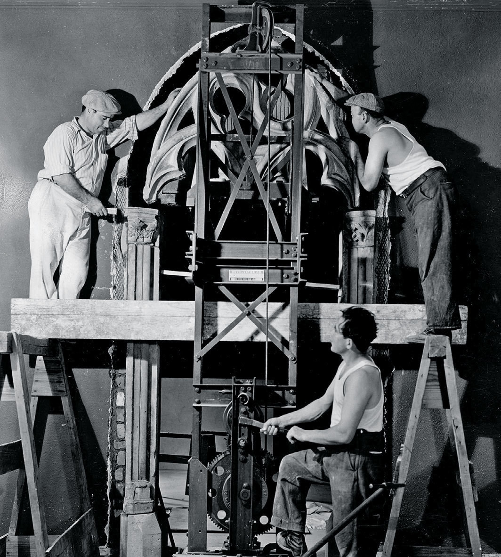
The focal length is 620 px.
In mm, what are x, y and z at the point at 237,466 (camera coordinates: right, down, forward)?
(-92, 1332, 4371)

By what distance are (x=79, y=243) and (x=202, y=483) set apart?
2302mm

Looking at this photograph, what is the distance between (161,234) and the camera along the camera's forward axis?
538 cm

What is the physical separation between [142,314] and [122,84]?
2142 mm

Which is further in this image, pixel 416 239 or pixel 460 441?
pixel 416 239

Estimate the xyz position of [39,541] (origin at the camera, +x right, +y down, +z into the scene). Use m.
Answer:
(-1.50, 1.87, 4.38)

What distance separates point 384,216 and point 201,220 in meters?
1.67

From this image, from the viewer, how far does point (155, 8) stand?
557 cm

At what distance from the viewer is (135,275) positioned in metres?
5.18

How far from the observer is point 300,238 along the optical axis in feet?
14.7

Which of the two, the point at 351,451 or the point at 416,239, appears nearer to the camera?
the point at 351,451

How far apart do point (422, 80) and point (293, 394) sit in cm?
303

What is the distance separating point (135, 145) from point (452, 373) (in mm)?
3283

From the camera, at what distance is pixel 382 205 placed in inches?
208

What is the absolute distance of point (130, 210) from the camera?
205 inches

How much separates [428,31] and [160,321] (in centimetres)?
349

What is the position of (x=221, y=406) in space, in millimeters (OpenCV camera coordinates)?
(-222, 970, 4652)

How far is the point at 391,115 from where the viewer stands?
17.9 ft

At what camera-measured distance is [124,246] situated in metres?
5.37

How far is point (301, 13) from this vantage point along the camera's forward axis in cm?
472
